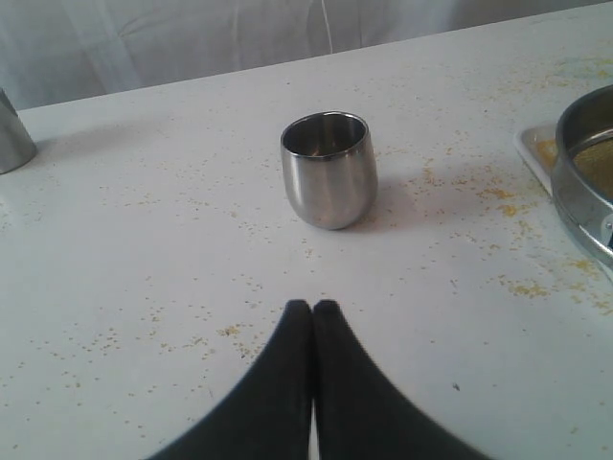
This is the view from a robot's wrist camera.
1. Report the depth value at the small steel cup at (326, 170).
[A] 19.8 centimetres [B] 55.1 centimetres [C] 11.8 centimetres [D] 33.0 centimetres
[D]
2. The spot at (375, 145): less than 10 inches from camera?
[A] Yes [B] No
[B]
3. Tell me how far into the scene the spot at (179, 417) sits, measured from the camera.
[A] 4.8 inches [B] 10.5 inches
[B]
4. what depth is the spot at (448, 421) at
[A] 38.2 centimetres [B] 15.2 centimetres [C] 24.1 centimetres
[C]
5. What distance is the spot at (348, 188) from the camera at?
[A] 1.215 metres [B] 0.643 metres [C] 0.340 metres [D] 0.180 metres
[C]
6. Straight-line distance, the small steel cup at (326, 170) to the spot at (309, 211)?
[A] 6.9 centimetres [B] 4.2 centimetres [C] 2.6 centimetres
[B]
